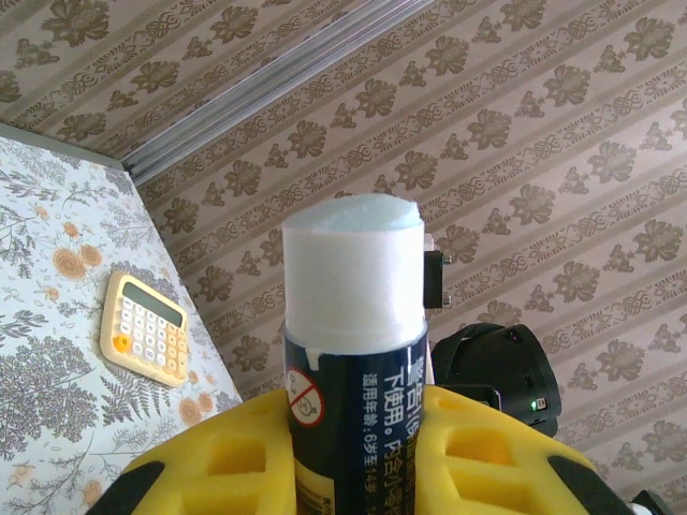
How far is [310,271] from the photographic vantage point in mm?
63

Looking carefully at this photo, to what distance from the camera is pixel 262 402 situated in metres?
0.084

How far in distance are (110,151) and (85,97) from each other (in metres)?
0.159

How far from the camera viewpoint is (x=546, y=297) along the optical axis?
0.671 m

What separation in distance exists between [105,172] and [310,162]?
1.067 ft

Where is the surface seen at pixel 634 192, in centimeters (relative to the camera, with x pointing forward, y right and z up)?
(65.0, 45.2, 10.3)

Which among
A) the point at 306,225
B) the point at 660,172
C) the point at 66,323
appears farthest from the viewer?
the point at 660,172

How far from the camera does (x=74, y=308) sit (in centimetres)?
46.1

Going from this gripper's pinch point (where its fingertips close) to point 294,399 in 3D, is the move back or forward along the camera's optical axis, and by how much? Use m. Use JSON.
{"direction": "back", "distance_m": 0.025}

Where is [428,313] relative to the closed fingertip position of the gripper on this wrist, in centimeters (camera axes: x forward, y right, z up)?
(60.5, 13.4, -5.9)

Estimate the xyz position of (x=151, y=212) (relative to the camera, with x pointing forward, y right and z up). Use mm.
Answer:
(777, -364, 84)

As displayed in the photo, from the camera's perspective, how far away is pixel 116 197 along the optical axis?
2.100 feet

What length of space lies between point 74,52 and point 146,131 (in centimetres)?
22.3

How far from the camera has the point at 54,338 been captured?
0.418 meters

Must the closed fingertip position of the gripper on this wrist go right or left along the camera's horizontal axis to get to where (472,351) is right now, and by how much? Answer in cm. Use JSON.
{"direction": "right", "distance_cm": 7.2}

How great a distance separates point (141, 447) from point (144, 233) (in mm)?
341

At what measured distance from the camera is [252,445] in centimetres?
7.0

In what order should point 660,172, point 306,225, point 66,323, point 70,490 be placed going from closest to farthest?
point 306,225 < point 70,490 < point 66,323 < point 660,172

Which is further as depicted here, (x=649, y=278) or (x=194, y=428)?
(x=649, y=278)

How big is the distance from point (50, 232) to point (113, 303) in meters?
0.108

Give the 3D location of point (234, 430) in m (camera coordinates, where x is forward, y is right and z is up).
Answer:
(0.073, -0.020, -0.030)

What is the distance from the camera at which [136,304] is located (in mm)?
526

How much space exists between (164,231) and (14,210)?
0.321 m

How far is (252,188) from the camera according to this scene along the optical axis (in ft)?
2.440

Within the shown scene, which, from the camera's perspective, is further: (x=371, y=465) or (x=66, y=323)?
(x=66, y=323)

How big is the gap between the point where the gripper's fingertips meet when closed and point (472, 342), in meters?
0.174

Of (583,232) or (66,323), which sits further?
(583,232)
